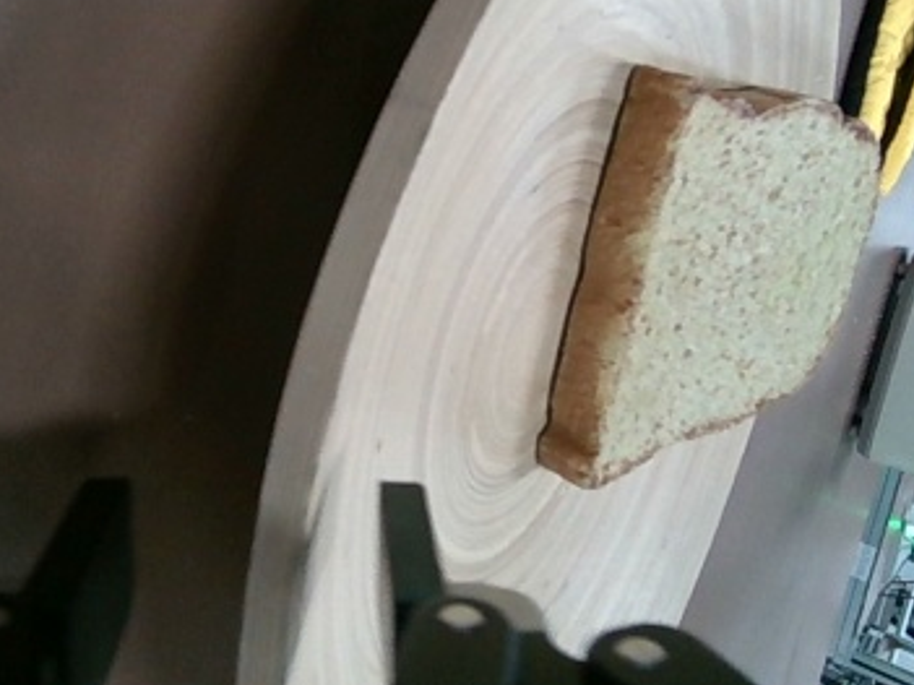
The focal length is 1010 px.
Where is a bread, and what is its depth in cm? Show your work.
Pixel: (733, 214)
Edges: (679, 438), (762, 89)
Span in the image = sqrt((762 - 679)^2 + (438 - 89)^2) = 359 px
Actual span ≈ 10.9 cm
Distance = focal length * actual span / span in the image = 1010 * 10.9 / 359 = 30.7 cm
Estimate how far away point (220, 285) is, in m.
0.184
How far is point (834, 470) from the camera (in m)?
1.095
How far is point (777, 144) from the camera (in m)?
0.298
